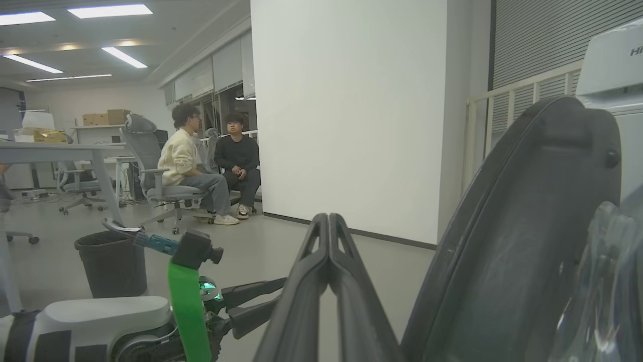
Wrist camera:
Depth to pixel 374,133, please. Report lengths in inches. 74.4
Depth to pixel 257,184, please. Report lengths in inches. 112.9
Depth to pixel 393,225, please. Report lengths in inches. 75.3
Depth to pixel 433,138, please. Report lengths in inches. 64.8
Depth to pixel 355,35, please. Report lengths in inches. 72.9
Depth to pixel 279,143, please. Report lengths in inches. 100.8
